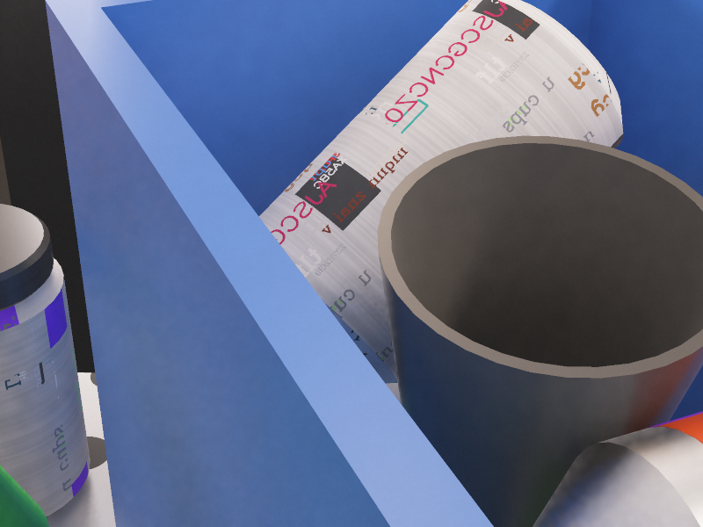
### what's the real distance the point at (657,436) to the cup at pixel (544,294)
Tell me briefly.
About 8.4 cm, straight-line.

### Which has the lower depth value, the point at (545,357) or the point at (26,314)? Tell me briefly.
That would be the point at (545,357).

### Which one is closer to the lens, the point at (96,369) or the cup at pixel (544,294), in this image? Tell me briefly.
Closer: the cup at pixel (544,294)

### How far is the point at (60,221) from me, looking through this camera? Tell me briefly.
The depth is 89.2 cm.

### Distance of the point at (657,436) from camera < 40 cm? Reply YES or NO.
YES.

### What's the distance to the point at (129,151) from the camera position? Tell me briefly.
Close to 30.9 cm.

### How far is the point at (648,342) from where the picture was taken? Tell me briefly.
Around 31.5 cm.

